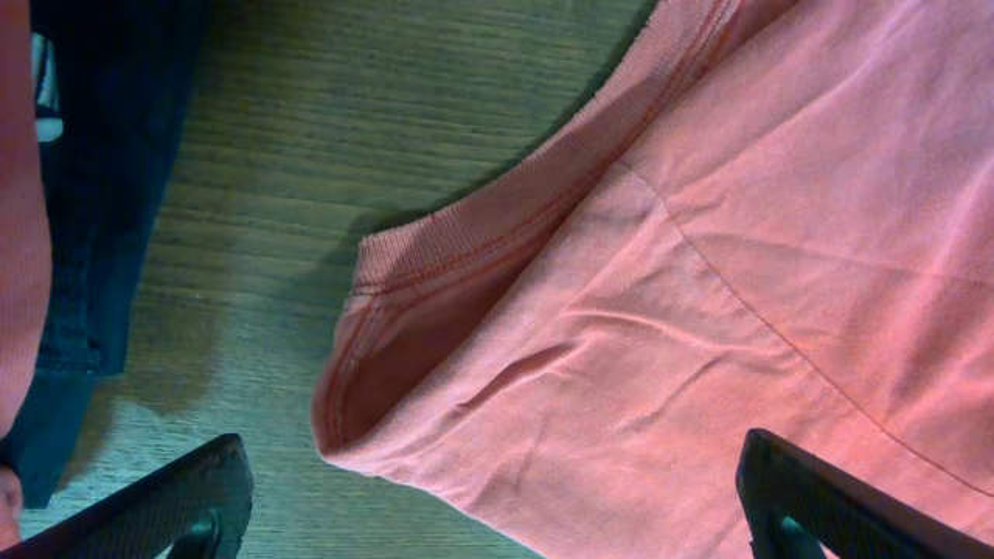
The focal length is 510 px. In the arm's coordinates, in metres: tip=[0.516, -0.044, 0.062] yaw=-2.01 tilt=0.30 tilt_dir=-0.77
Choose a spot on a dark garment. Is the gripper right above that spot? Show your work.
Dark garment: pixel (126, 39)
Where the gripper would land: (474, 357)
Gap right in the image ≈ -0.079 m
Gap up in the image ≈ 0.083 m
Image right, in the arm's axes = (cos(yaw), sin(yaw)) = (cos(-2.01), sin(-2.01)) = (-0.425, -0.905)
Image up, in the arm's axes = (-sin(yaw), cos(yaw)) = (0.905, -0.425)
Move = gap right × image right + gap up × image up = -0.079 × (-0.425, -0.905) + 0.083 × (0.905, -0.425) = (0.109, 0.036) m
Goal = tip + move = (0.516, -0.044) + (0.109, 0.036) = (0.625, -0.008) m
Length of the move = √(0.109² + 0.036²) = 0.115 m
Lined up (within 0.02 m)? 0.115 ≥ 0.02, so no
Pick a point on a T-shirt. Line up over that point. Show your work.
T-shirt: pixel (712, 278)
Where the gripper would land: (474, 357)
Gap right in the image ≈ 0.078 m
Gap up in the image ≈ 0.024 m
Image right, in the arm's axes = (cos(yaw), sin(yaw)) = (cos(-2.01), sin(-2.01)) = (-0.425, -0.905)
Image up, in the arm's axes = (-sin(yaw), cos(yaw)) = (0.905, -0.425)
Move = gap right × image right + gap up × image up = 0.078 × (-0.425, -0.905) + 0.024 × (0.905, -0.425) = (-0.011, -0.081) m
Goal = tip + move = (0.516, -0.044) + (-0.011, -0.081) = (0.505, -0.125) m
Length of the move = √((-0.011)² + (-0.081)²) = 0.082 m
Lined up to begin with (within 0.02 m)? 0.082 ≥ 0.02, so no
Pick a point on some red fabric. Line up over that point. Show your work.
Red fabric: pixel (25, 249)
Where the gripper would land: (474, 357)
Gap right in the image ≈ -0.093 m
Gap up in the image ≈ 0.038 m
Image right, in the arm's axes = (cos(yaw), sin(yaw)) = (cos(-2.01), sin(-2.01)) = (-0.425, -0.905)
Image up, in the arm's axes = (-sin(yaw), cos(yaw)) = (0.905, -0.425)
Move = gap right × image right + gap up × image up = -0.093 × (-0.425, -0.905) + 0.038 × (0.905, -0.425) = (0.074, 0.068) m
Goal = tip + move = (0.516, -0.044) + (0.074, 0.068) = (0.590, 0.024) m
Length of the move = √(0.074² + 0.068²) = 0.100 m
Lined up to begin with (within 0.02 m)? 0.100 ≥ 0.02, so no
